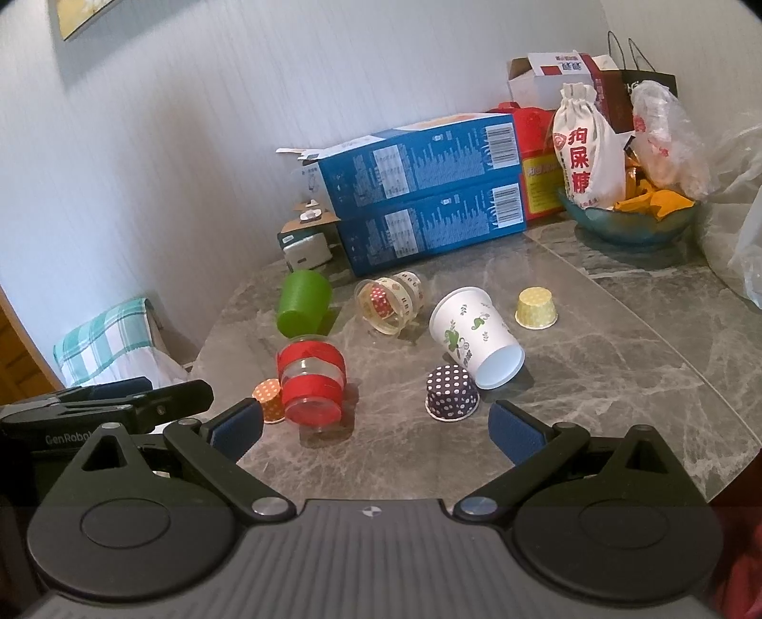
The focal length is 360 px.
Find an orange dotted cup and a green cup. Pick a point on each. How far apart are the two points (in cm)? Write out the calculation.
Orange dotted cup: at (268, 392), depth ≈ 36.3 cm
Green cup: at (305, 297), depth ≈ 46.7 cm
Difference across the image ≈ 10.8 cm
Depth difference = 46.7 - 36.3 = 10.4 cm
Total distance = √(difference across the image² + depth difference²) = √(10.8² + 10.4²) = 15.0 cm
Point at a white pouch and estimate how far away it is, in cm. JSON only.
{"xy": [588, 149], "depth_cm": 39.0}
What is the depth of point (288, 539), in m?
0.047
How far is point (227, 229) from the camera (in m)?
0.771
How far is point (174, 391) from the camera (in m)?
0.166
